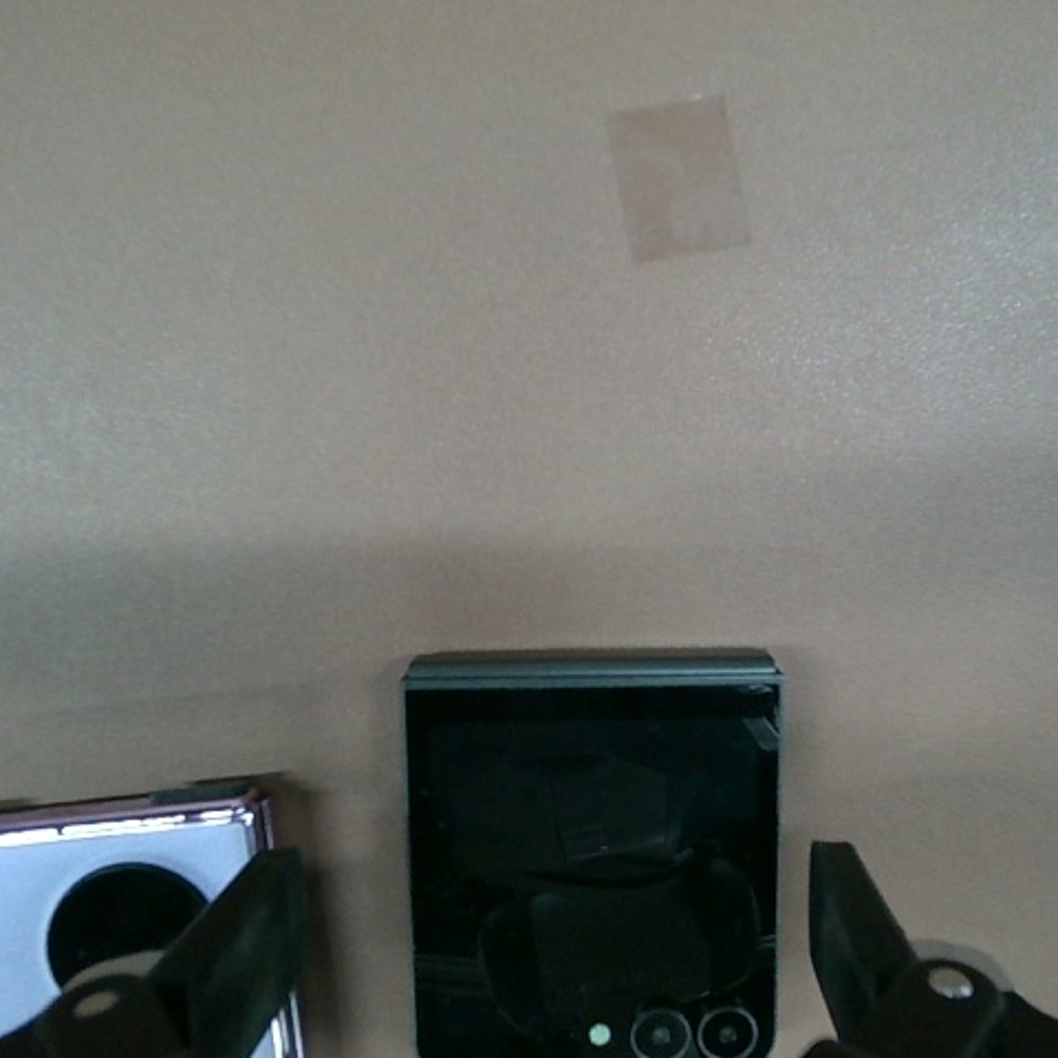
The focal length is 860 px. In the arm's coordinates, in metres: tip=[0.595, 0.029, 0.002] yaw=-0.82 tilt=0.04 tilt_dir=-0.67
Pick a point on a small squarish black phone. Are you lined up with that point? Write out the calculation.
Small squarish black phone: pixel (594, 849)
Spot straight below the gripper: (561, 861)
Offset right in the picture: about 0.006 m
Offset up in the picture: about 0.003 m
Picture right, in the arm's axes = (cos(yaw), sin(yaw)) = (cos(-0.82), sin(-0.82)) = (0.682, -0.731)
Picture up, in the arm's axes = (-sin(yaw), cos(yaw)) = (0.731, 0.682)
Move = offset right * picture right + offset up * picture up = 0.006 * (0.682, -0.731) + 0.003 * (0.731, 0.682) = (0.006, -0.002) m
Target = tip + move = (0.595, 0.029) + (0.006, -0.002) = (0.601, 0.027) m
Length of the move = sqrt(0.006^2 + (-0.002)^2) = 0.006 m
Lined up (within 0.02 m)? 0.006 < 0.02, so yes
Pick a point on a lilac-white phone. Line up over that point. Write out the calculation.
Lilac-white phone: pixel (78, 915)
Spot straight below the gripper: (561, 861)
Offset right in the picture: about -0.091 m
Offset up in the picture: about -0.005 m
Picture right, in the arm's axes = (cos(yaw), sin(yaw)) = (cos(-0.82), sin(-0.82)) = (0.682, -0.731)
Picture up, in the arm's axes = (-sin(yaw), cos(yaw)) = (0.731, 0.682)
Move = offset right * picture right + offset up * picture up = -0.091 * (0.682, -0.731) + (-0.005) * (0.731, 0.682) = (-0.066, 0.063) m
Target = tip + move = (0.595, 0.029) + (-0.066, 0.063) = (0.529, 0.092) m
Length of the move = sqrt((-0.066)^2 + 0.063^2) = 0.091 m
Lined up already (within 0.02 m)? 0.091 >= 0.02, so no
